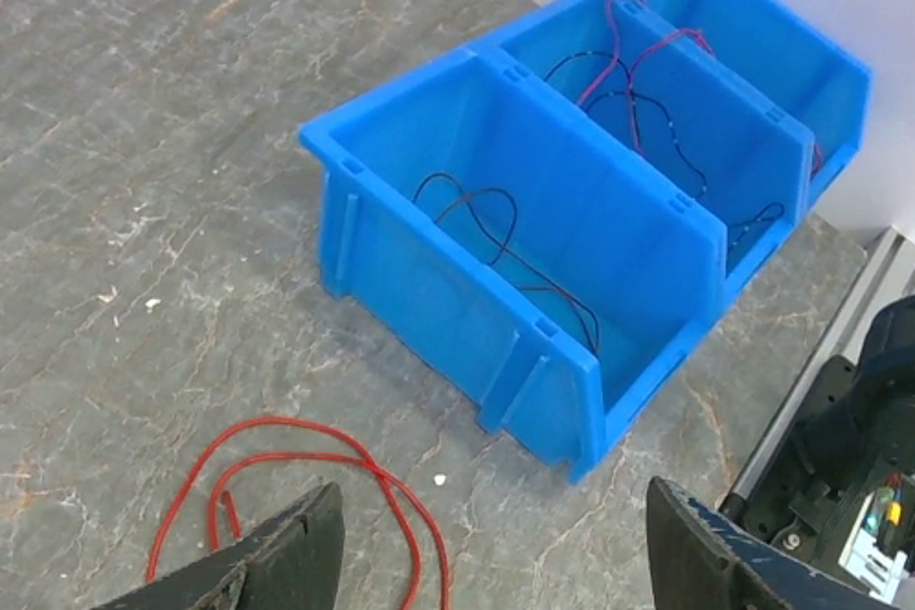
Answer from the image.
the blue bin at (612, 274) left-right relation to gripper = right
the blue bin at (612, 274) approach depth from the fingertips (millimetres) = 309
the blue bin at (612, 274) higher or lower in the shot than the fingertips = higher
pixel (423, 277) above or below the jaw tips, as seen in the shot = above
